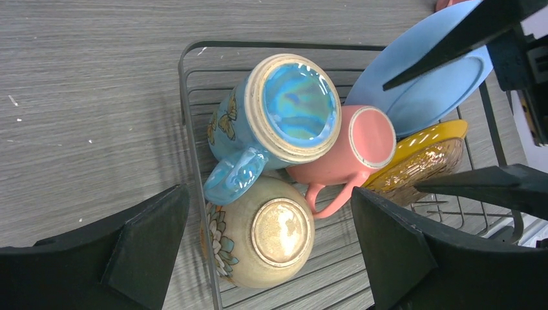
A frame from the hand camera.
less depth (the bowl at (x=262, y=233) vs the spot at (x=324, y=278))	bowl at (x=262, y=233)
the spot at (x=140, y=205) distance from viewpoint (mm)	109
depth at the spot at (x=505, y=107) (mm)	624
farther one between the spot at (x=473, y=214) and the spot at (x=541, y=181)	spot at (x=473, y=214)
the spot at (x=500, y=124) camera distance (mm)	599
